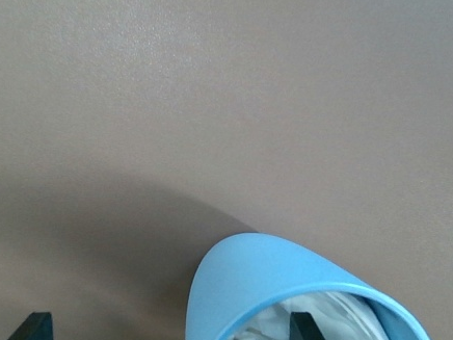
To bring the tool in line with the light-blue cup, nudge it right.
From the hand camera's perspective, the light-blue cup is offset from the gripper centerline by 2 cm up.
